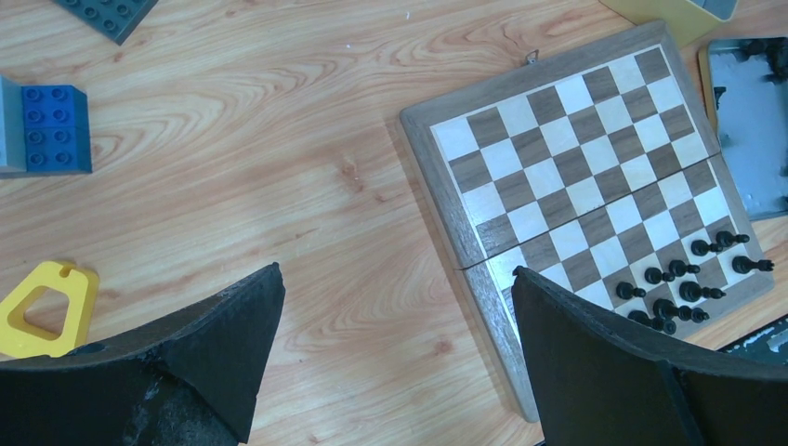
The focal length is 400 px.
Input: teleop check: sideways distance from claw to the yellow block at pixel 28,341, in meters? Positive means right.
Output: -0.26
Input: teleop check: sideways distance from claw to the square wooden chessboard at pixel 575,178, in meters? Count right as positive.
Output: 0.16
Input: how far in front of the tool tip is the yellow block at pixel 28,341, along the approach
In meters, please.
Output: 0.03
